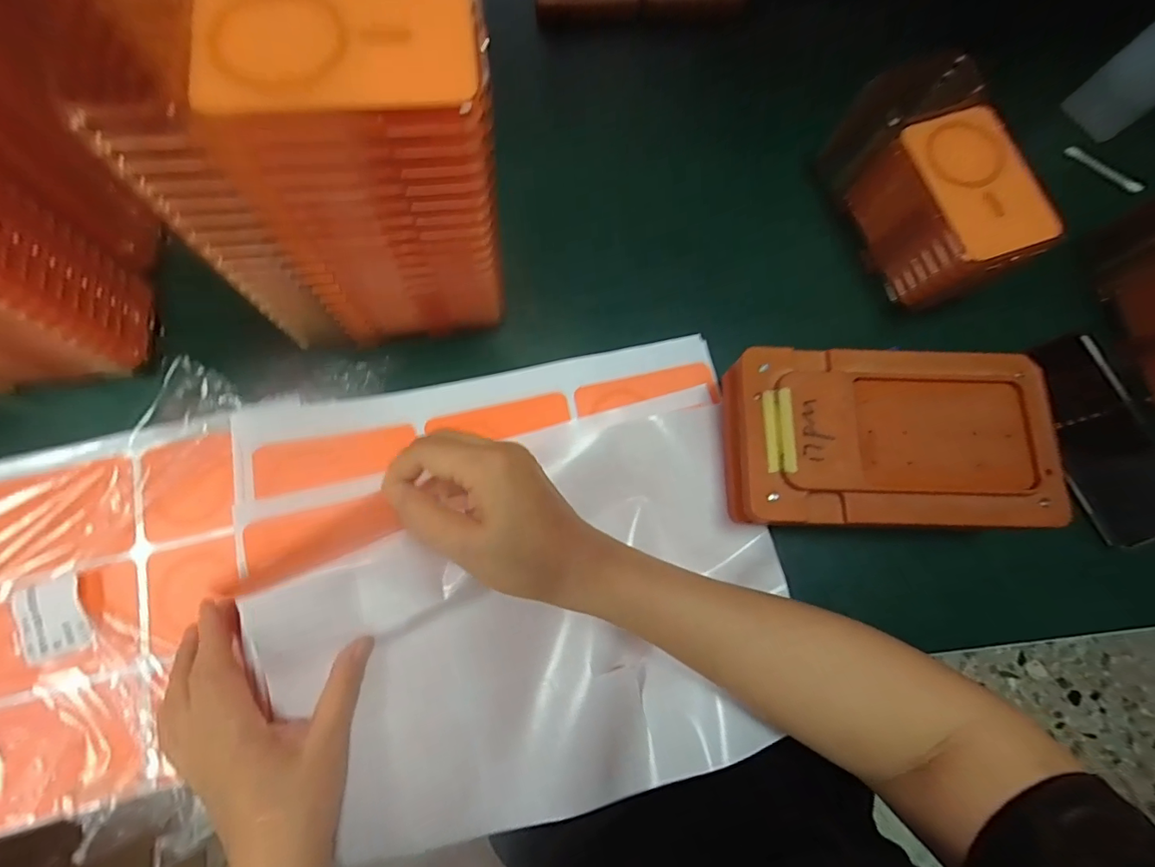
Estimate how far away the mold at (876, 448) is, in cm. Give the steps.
Opposite edges: (723, 439), (1059, 444)
Physical size ≈ 22.9 cm
Apparent size = √((1059 - 723)² + (444 - 439)²) = 336 px
Focal length ≈ 490 px
Depth = focal length · physical size / apparent size = 490 · 22.9 / 336 = 33.4 cm
